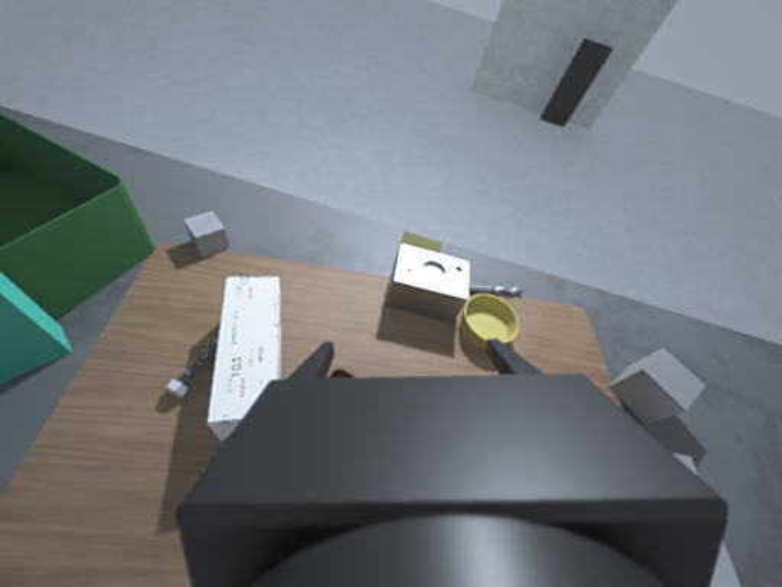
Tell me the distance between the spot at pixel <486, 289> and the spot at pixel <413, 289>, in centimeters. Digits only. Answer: 10
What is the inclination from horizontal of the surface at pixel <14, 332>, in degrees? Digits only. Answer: 90
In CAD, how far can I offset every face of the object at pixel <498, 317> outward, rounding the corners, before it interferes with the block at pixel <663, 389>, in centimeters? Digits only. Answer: 10
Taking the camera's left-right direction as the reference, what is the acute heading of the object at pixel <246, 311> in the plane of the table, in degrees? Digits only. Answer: 80
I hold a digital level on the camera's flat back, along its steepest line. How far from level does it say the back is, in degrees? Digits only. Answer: 38
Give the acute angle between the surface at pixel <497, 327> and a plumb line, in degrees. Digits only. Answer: 89
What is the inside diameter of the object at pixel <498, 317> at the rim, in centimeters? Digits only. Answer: 5
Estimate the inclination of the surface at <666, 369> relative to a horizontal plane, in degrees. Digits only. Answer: 0
